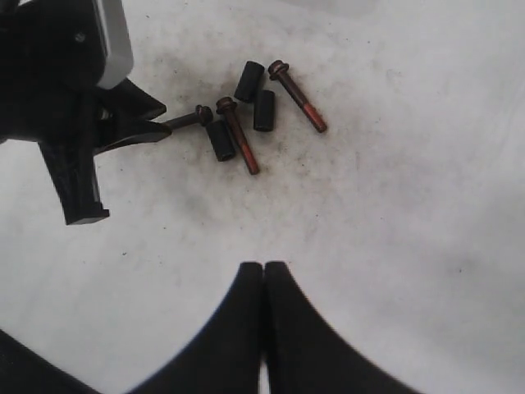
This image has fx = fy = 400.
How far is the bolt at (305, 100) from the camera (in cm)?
34.4
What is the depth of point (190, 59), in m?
0.39
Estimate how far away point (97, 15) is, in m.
0.20
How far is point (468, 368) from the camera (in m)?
0.30
